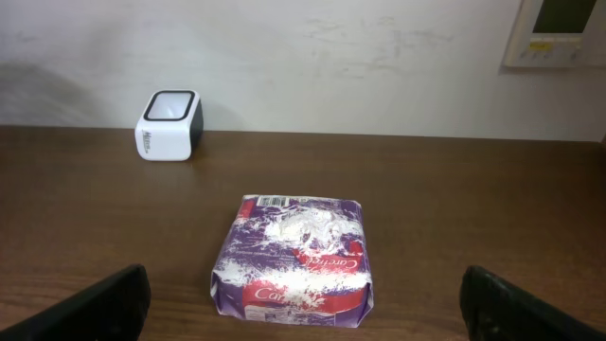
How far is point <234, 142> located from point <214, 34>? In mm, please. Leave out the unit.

197

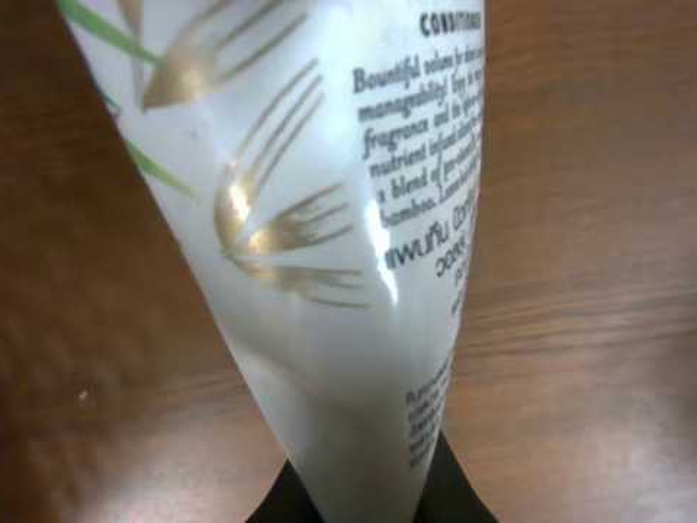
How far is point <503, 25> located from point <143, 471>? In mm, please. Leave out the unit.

367

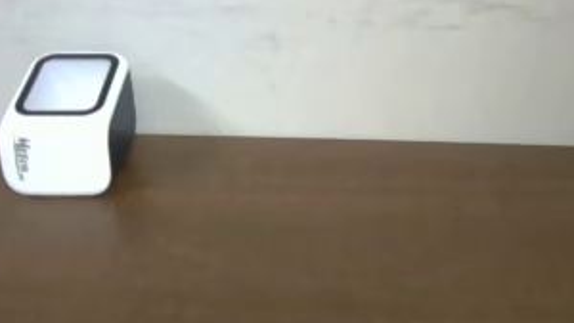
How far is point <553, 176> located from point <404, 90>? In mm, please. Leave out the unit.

163

